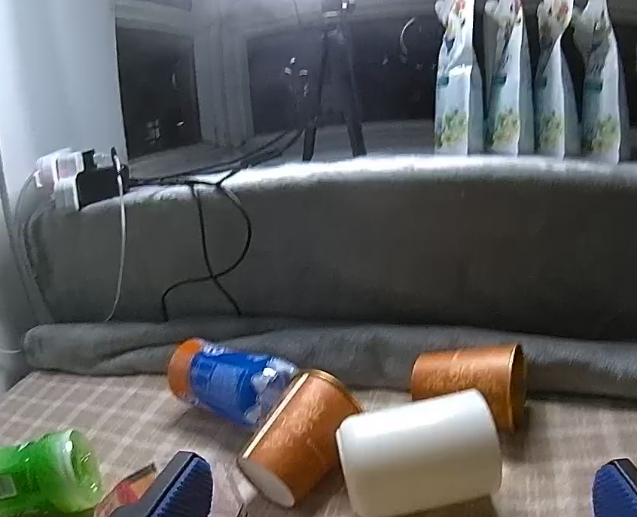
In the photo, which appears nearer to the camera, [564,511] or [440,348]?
[564,511]

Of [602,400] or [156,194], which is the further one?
[156,194]

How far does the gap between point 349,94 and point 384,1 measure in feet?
2.413

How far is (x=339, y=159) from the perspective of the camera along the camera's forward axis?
48.0cm

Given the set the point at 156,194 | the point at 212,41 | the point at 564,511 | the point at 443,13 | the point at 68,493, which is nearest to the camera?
the point at 564,511

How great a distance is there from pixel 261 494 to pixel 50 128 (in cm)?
65.6

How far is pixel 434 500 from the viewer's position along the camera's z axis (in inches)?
9.82

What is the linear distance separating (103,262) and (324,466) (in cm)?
38.9

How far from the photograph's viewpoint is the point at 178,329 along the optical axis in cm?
50.1

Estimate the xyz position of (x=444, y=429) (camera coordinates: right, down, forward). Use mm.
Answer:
(74, 101, 255)

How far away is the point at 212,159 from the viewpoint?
1.105 meters

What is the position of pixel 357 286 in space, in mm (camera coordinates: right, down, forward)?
(37, 27, 444)

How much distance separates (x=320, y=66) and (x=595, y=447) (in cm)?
45.4

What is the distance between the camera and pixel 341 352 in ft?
1.390

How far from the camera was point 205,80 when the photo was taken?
3.810 feet

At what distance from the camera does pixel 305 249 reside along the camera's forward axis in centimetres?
44.9

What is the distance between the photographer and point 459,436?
25.0 cm

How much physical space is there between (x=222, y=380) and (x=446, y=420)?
195 millimetres

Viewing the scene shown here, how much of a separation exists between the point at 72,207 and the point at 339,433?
44.3 cm

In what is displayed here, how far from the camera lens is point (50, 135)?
0.653 metres

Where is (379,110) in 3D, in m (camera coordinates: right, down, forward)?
(0.148, -0.395, 1.182)

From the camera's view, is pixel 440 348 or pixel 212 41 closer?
pixel 440 348

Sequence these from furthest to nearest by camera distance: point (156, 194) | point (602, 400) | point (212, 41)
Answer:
point (212, 41) > point (156, 194) > point (602, 400)
